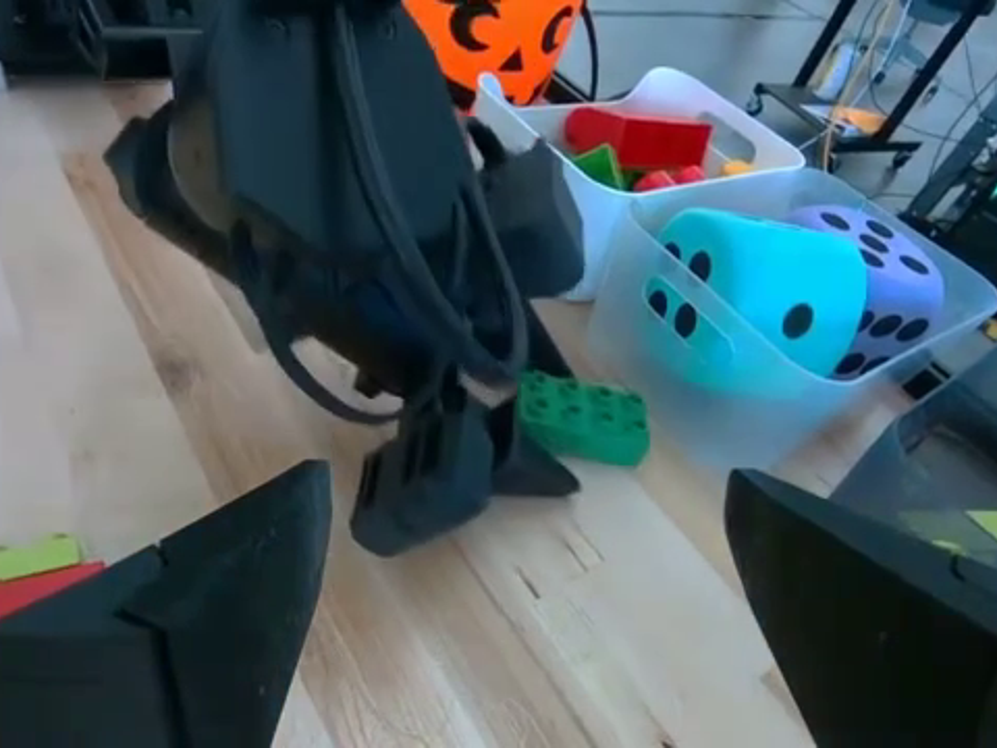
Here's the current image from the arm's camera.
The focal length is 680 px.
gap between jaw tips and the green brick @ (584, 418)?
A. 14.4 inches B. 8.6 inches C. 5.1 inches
B
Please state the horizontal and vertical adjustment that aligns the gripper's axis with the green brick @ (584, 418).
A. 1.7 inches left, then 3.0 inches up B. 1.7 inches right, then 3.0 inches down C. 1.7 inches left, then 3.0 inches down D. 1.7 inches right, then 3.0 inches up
B
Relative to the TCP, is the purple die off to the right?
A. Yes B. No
A
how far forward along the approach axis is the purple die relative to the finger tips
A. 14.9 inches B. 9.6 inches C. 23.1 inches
B
